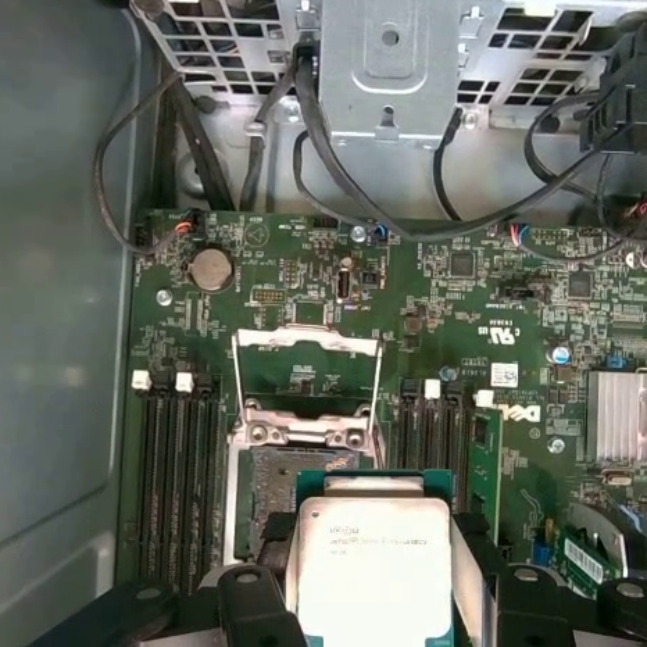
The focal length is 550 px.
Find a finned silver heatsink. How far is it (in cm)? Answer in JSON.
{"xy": [637, 411], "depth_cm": 25.6}
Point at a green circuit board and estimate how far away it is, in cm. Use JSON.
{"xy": [467, 313], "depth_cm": 27.0}
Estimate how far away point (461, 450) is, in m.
0.262
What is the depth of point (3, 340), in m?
0.178
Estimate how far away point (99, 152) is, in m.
0.234
